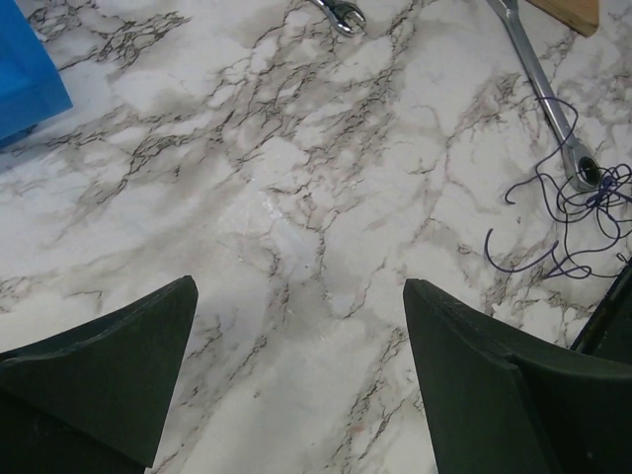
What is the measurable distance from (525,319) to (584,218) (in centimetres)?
13.0

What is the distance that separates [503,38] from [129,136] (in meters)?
0.36

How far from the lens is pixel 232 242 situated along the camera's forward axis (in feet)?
0.79

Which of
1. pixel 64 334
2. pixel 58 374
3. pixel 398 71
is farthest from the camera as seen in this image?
pixel 398 71

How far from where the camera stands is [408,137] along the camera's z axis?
308 mm

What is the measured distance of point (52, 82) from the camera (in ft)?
0.58

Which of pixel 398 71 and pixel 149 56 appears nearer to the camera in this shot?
pixel 149 56

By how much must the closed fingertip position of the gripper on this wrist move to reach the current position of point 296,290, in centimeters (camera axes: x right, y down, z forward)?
(-0.8, 1.3, 9.9)

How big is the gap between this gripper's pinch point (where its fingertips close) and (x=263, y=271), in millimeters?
98

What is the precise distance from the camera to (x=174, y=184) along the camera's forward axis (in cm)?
23.6

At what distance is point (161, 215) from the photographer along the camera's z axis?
22.9cm

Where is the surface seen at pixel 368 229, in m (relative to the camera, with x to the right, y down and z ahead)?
(0.036, -0.009, 0.276)

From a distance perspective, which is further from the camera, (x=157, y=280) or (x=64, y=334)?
(x=157, y=280)

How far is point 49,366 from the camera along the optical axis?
0.221 feet

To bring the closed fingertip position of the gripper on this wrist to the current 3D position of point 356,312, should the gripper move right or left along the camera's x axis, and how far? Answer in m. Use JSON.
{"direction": "right", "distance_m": 0.032}

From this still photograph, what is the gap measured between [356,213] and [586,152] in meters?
0.26

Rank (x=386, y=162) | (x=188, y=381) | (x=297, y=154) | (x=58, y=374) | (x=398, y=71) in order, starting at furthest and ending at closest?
(x=398, y=71) → (x=386, y=162) → (x=297, y=154) → (x=188, y=381) → (x=58, y=374)

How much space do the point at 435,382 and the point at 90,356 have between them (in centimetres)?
9.1

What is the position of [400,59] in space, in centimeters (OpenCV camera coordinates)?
(6.9, -15.4, 32.5)

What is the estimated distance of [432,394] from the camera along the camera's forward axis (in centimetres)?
11.8

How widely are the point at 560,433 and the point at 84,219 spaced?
0.23m

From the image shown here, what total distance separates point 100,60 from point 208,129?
0.08 metres

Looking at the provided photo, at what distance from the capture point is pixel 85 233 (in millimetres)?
213

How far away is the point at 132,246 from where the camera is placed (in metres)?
0.22

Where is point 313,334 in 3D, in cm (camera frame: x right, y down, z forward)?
(-0.3, 5.9, 24.5)

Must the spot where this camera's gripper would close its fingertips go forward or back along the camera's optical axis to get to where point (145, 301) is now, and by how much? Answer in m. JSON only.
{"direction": "back", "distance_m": 0.035}

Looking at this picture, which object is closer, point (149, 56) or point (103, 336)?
point (103, 336)
